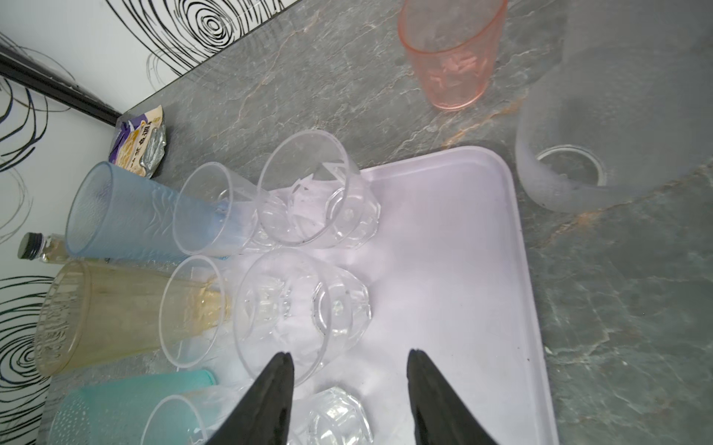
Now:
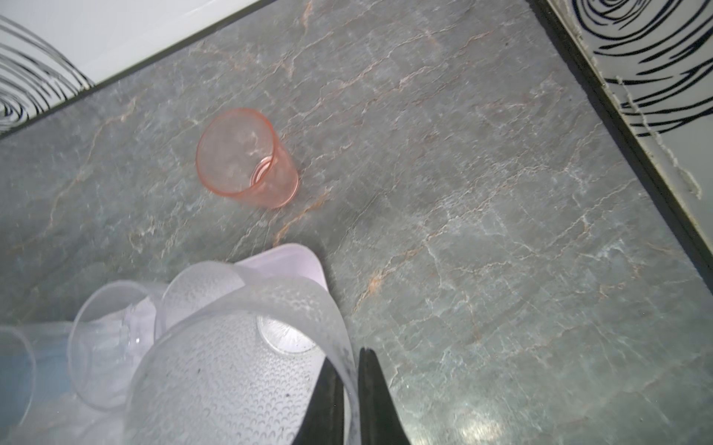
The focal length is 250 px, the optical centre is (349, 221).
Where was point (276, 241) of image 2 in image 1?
[447, 147]
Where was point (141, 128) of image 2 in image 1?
[320, 36]
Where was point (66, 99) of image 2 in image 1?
[261, 22]
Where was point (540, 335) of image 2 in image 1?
out of view
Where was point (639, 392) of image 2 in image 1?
out of view
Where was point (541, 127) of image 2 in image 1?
out of view
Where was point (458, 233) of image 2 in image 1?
out of view
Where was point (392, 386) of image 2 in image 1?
[596, 355]
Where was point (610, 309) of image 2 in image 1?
out of view
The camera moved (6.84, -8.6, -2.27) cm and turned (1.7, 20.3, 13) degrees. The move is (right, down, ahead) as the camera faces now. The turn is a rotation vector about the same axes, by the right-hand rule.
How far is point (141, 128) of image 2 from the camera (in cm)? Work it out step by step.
Same point in image 1: (320, 36)
Lens distortion: small, but non-square pixels can throw off triangulation
Estimated depth ≈ 33.5 cm
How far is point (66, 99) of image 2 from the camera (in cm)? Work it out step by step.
Same point in image 1: (261, 22)
Lens distortion: small, but non-square pixels can throw off triangulation
Estimated depth ≈ 40.1 cm
